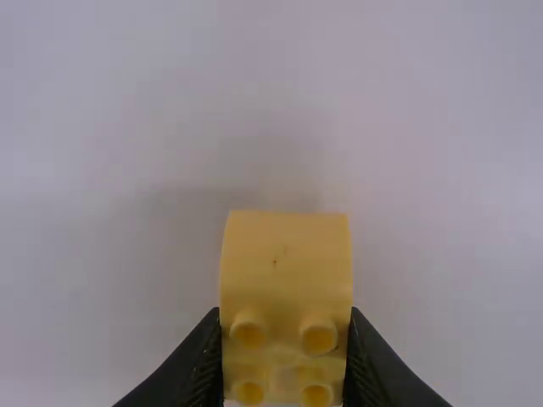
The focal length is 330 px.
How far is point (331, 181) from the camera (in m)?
0.12
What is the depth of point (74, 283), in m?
0.12
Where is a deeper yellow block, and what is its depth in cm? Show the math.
Location: (285, 262)
Edges: (220, 307), (350, 310)
Size in the image = √((350 - 220)² + (310 - 307)²) = 130 px
True size ≈ 3.2 cm
Distance from the camera = focal length × true size / size in the image = 330 × 3.2 / 130 = 8.1 cm
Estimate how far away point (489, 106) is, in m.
0.11
